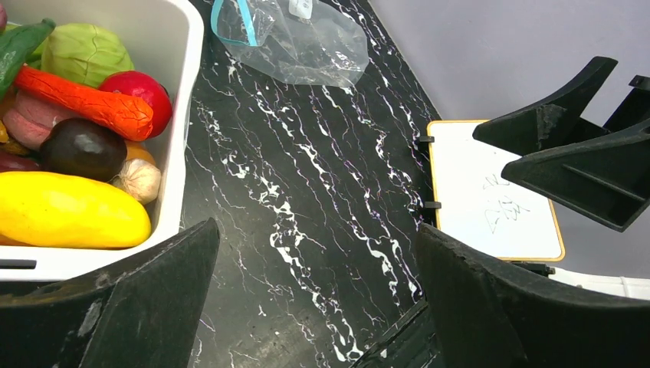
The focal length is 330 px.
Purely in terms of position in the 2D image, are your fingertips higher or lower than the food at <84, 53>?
Lower
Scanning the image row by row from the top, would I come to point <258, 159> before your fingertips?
Yes
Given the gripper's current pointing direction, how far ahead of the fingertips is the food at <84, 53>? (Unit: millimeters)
242 millimetres
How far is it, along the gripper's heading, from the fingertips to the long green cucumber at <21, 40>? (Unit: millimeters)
189 millimetres
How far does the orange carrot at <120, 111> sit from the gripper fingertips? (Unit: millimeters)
240 millimetres
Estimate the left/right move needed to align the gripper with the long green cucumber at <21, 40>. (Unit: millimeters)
250 millimetres to the left
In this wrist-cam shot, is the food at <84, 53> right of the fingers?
No
